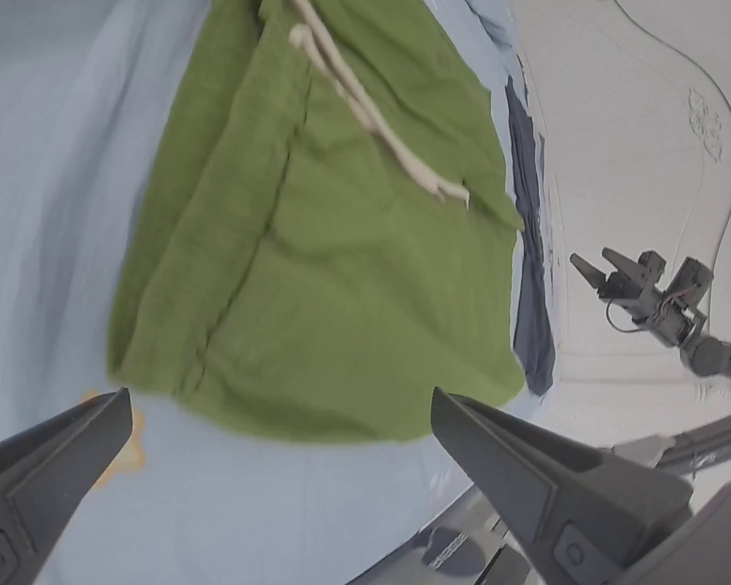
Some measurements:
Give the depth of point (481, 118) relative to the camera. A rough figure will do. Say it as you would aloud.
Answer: three hundred one millimetres
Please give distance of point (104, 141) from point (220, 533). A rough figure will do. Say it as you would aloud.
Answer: one hundred eighty-four millimetres
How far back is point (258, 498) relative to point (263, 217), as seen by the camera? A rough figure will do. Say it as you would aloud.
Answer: thirty-five millimetres
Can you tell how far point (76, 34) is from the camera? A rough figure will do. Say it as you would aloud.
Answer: sixty-nine millimetres
